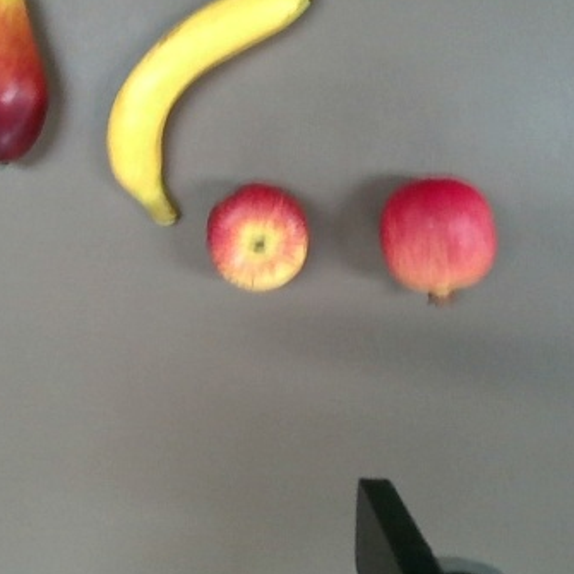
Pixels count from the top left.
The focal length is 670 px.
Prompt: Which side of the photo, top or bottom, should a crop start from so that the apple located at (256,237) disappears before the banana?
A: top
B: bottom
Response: B

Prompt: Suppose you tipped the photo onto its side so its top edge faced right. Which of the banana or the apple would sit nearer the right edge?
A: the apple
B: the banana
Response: B

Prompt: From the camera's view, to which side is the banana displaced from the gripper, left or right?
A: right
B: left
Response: A

